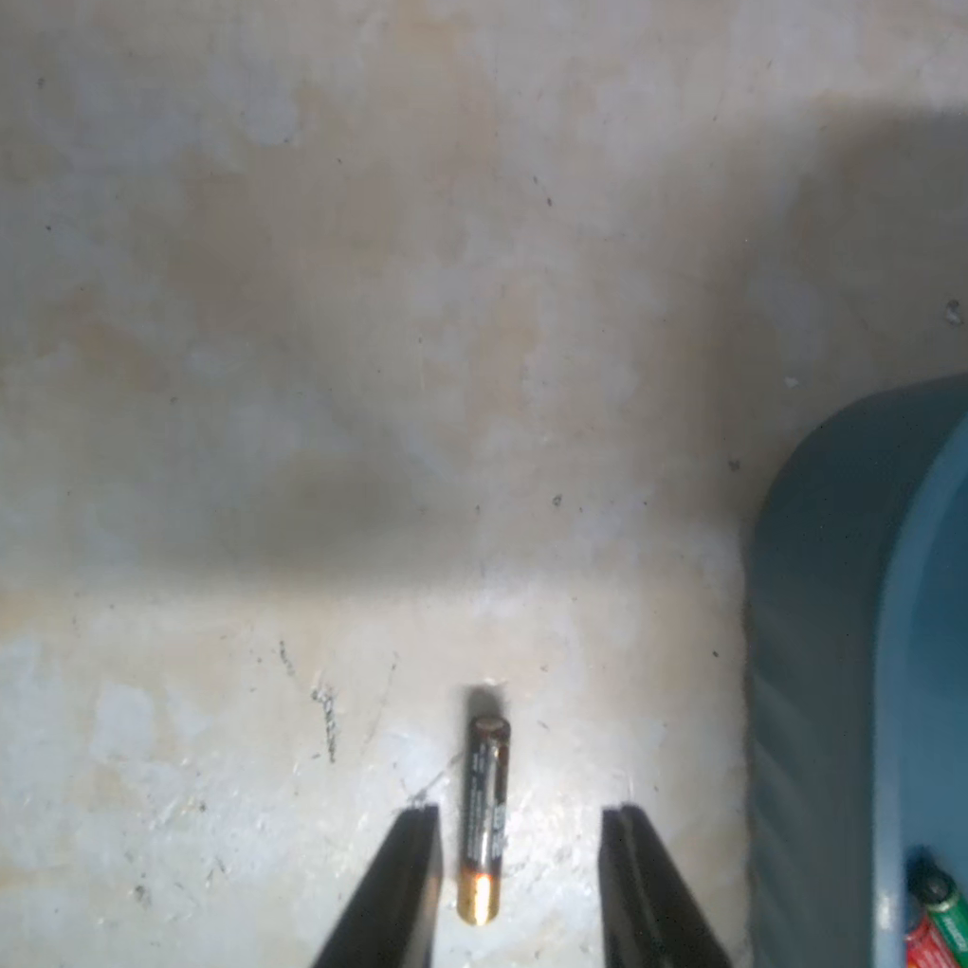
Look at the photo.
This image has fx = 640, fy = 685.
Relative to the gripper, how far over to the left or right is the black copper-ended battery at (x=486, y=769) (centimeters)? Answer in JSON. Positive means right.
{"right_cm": -1.1}
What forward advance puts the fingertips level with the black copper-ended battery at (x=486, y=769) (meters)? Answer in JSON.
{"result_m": 0.038}
